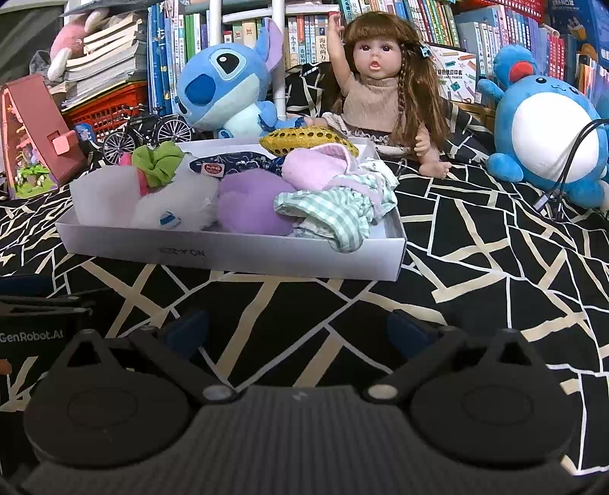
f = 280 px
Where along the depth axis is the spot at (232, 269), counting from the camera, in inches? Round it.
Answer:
That's 7 inches.
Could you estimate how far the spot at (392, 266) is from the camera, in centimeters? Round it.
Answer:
About 17 centimeters.
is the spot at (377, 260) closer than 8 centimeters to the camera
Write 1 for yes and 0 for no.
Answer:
0
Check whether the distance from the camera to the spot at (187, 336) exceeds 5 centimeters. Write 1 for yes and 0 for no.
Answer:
1
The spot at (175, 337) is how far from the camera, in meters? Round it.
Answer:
I'd estimate 0.10 meters.
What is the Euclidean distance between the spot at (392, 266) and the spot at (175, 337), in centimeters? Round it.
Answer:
Looks like 13 centimeters.
